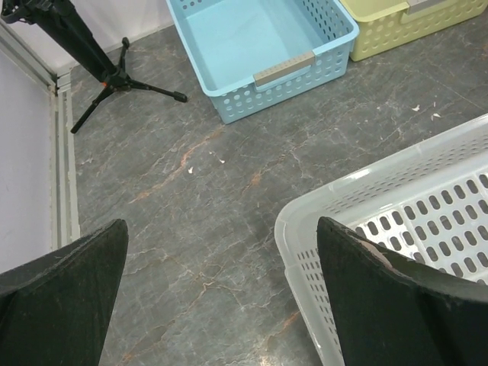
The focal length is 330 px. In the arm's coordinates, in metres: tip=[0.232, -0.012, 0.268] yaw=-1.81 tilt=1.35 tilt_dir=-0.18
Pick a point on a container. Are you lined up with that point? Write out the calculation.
Container: at (396, 22)
Where the gripper would land if lowered straight down: (282, 299)
Error right in the image ≈ 0.183 m
Error up in the image ≈ 0.329 m
Image right, in the arm's axes = (cos(yaw), sin(yaw)) = (cos(-1.81), sin(-1.81)) = (-0.237, -0.972)
Image up, in the arm's axes = (-sin(yaw), cos(yaw)) = (0.972, -0.237)
Move = error right × image right + error up × image up = 0.183 × (-0.237, -0.972) + 0.329 × (0.972, -0.237) = (0.276, -0.256) m
New position = tip + move = (0.232, -0.012) + (0.276, -0.256) = (0.508, -0.268) m
Distance to move = √(0.276² + (-0.256)²) = 0.376 m
Lined up (within 0.02 m)? 0.376 ≥ 0.02, so no
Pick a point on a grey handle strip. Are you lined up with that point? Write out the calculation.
Grey handle strip: at (294, 64)
Where the gripper would land if lowered straight down: (282, 299)
Error right in the image ≈ 0.047 m
Error up in the image ≈ 0.264 m
Image right, in the arm's axes = (cos(yaw), sin(yaw)) = (cos(-1.81), sin(-1.81)) = (-0.237, -0.972)
Image up, in the arm's axes = (-sin(yaw), cos(yaw)) = (0.972, -0.237)
Move = error right × image right + error up × image up = 0.047 × (-0.237, -0.972) + 0.264 × (0.972, -0.237) = (0.245, -0.108) m
New position = tip + move = (0.232, -0.012) + (0.245, -0.108) = (0.477, -0.120) m
Distance to move = √(0.245² + (-0.108)²) = 0.268 m
Lined up (within 0.02 m)? 0.268 ≥ 0.02, so no
